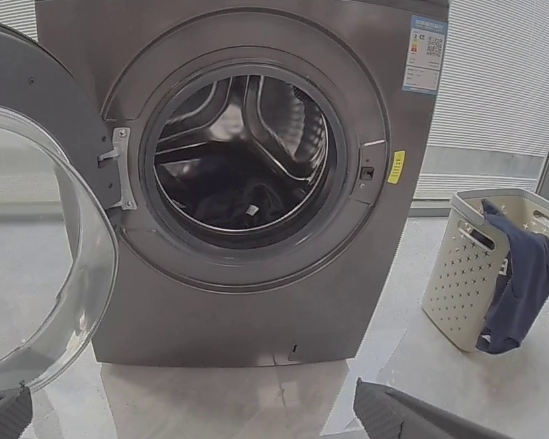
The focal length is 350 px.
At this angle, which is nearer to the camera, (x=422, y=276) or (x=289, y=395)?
(x=289, y=395)

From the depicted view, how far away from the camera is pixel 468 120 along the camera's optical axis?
1.52 metres

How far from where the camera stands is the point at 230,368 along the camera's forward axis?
729 mm

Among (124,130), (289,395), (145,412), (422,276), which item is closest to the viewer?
(124,130)

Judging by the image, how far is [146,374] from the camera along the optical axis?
674mm

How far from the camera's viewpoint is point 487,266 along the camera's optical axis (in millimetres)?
768

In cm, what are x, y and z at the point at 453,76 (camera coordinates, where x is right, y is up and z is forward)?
(79.6, 59.8, 139.7)

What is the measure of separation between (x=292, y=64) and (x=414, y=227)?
1.21 metres

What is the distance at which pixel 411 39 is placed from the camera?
465mm

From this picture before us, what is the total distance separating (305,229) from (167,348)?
0.37 meters

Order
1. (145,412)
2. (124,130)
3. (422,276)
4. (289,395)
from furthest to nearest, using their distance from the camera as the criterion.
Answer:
(422,276), (289,395), (145,412), (124,130)

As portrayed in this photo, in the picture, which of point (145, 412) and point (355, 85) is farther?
point (145, 412)

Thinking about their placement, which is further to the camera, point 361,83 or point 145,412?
point 145,412

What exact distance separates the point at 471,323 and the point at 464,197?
32.2cm

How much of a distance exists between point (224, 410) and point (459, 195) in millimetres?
769

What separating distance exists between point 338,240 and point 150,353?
44.0 centimetres

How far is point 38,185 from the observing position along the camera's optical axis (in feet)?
0.95

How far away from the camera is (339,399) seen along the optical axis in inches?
27.75

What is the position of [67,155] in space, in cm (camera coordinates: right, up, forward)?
(-23.4, 7.5, 34.3)

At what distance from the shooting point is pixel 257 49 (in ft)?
1.43

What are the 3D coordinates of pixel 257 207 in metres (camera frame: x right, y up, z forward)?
(-0.032, 0.022, 0.670)

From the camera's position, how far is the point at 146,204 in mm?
505

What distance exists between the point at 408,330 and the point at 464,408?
0.26 metres
